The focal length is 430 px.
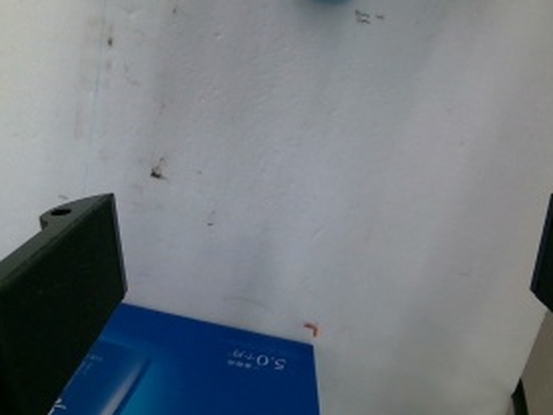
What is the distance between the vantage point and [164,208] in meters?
0.260

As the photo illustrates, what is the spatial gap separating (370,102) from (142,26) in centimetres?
13.1

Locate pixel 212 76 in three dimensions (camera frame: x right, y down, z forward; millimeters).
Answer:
(-35, -73, 240)

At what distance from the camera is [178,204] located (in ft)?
0.850

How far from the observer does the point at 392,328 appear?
27.8cm

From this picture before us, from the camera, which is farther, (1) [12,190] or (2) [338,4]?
(1) [12,190]

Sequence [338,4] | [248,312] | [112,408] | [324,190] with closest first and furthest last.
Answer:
[112,408]
[338,4]
[324,190]
[248,312]

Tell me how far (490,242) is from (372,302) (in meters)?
0.081

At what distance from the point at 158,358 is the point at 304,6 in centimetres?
20.3

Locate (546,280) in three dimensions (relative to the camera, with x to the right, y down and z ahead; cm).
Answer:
(6.0, 1.6, 9.4)

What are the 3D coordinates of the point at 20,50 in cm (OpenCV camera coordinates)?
(-14.0, -8.6, 23.8)

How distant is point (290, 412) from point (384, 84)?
0.590ft

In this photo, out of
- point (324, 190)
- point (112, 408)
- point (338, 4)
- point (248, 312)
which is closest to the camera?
point (112, 408)

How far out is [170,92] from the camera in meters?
0.242

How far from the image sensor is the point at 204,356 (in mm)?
242

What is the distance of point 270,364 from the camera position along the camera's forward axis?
0.250 metres

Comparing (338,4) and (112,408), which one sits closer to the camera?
(112,408)

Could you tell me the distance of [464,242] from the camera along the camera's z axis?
26.3 centimetres

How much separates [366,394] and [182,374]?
0.134 metres

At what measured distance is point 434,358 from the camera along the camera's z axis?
28.4 centimetres

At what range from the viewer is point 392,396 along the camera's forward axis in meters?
0.292

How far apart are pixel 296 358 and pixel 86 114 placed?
18.7 centimetres
